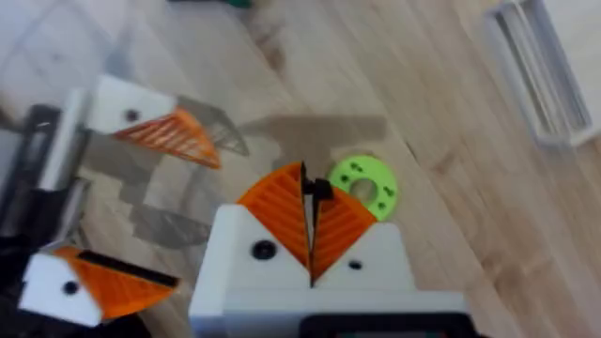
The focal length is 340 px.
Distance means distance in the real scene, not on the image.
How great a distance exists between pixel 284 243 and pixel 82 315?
19.2 cm

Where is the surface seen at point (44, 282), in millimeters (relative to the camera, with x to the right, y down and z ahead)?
(-182, 83, 239)

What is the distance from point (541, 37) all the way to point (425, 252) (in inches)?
11.56

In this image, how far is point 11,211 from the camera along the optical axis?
0.722ft

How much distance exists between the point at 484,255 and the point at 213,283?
1.458ft

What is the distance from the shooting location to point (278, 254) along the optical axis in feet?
0.44

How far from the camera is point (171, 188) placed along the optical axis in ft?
1.37

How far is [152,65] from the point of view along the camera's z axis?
0.40 meters

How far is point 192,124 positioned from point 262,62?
0.595 feet

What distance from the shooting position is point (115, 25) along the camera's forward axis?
39.3 cm

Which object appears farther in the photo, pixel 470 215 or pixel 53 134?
pixel 470 215

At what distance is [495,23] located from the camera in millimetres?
420

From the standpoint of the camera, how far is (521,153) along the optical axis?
453 millimetres

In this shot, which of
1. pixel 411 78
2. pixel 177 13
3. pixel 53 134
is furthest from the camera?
pixel 411 78

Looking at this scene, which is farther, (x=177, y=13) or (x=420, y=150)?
(x=420, y=150)

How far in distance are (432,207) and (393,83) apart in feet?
0.55

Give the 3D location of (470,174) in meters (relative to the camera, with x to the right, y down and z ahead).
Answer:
(0.218, 0.014, 0.450)

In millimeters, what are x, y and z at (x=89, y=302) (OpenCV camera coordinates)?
(-153, 99, 243)

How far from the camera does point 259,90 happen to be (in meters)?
0.41

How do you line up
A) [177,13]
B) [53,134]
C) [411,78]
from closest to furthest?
[53,134] < [177,13] < [411,78]

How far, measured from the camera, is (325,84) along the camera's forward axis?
0.42 meters

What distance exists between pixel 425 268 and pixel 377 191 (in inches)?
5.28

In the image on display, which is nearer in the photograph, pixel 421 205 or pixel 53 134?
pixel 53 134
